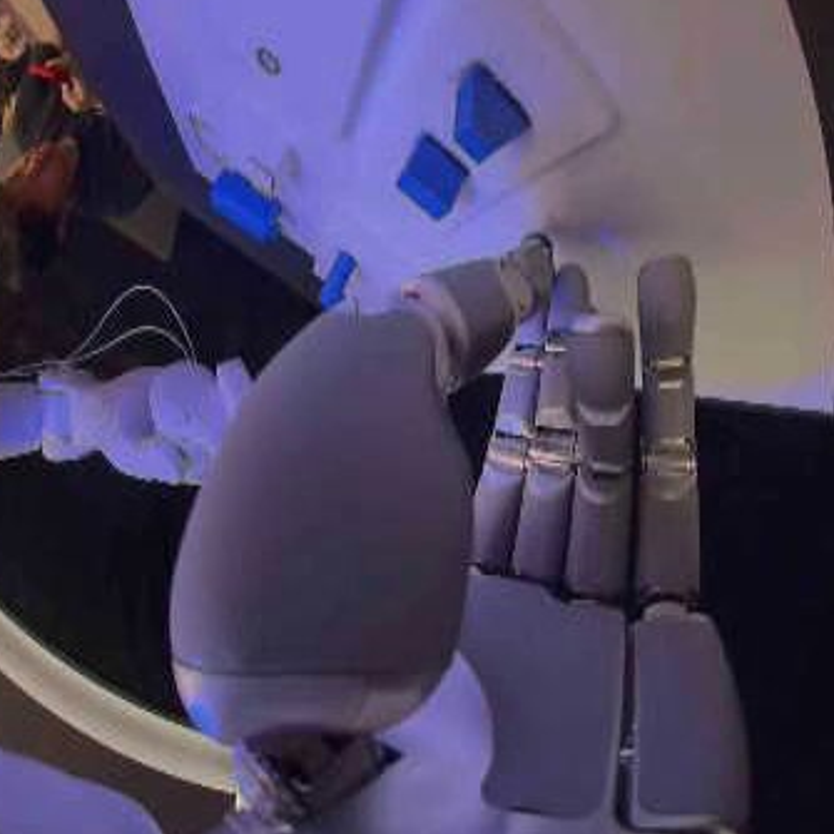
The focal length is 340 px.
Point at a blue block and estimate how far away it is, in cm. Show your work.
Position in the image: (489, 115)
Edges: (458, 86), (506, 144)
Span in the image = √((506 - 458)² + (144 - 86)²) = 75 px
Real span ≈ 2.0 cm
Distance = focal length · real span / span in the image = 340 · 2.0 / 75 = 9.1 cm
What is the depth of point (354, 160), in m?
0.158
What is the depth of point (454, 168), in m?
0.117
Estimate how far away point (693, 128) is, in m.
0.067
